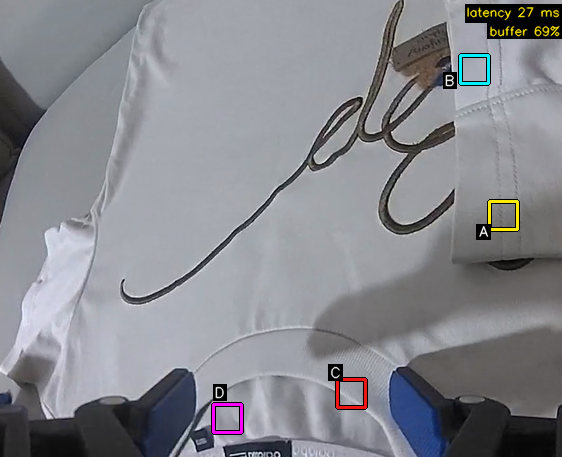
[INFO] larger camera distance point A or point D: point D
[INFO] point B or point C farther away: point B
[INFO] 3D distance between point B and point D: 7.2 inches
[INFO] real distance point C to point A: 3.2 inches
